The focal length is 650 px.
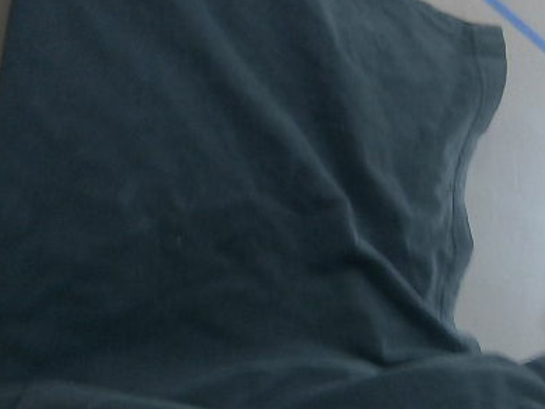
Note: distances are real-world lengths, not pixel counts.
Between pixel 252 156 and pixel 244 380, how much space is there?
0.128 metres

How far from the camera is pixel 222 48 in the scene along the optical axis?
1.208 feet

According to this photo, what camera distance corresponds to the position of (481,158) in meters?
0.543

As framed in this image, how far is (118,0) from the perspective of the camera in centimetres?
33.6

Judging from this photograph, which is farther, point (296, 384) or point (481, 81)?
point (481, 81)

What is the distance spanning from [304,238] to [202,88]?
111mm

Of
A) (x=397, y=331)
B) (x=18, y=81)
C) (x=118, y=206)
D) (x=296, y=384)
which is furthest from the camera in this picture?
(x=397, y=331)

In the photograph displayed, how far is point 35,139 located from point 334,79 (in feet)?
0.652

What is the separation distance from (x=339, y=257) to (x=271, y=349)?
77 mm

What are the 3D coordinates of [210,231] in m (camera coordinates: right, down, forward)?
(-0.034, 0.015, 0.363)

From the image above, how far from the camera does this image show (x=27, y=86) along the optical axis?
304 millimetres

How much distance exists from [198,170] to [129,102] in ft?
0.167

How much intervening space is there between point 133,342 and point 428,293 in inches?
9.57

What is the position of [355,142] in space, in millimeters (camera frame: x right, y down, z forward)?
(56, -42, 444)

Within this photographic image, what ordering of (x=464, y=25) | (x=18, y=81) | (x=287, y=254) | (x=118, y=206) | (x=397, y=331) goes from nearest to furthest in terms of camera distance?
(x=18, y=81) → (x=118, y=206) → (x=287, y=254) → (x=397, y=331) → (x=464, y=25)

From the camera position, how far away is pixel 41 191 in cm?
30.8

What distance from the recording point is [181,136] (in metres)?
0.351

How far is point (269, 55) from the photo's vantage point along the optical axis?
38.6 cm

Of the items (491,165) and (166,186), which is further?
(491,165)

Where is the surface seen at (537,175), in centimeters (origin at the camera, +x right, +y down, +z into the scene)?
(24.2, -2.6, 59.7)

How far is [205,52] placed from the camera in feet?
1.188

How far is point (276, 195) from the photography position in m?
0.391

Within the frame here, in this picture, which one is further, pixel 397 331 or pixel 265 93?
pixel 397 331
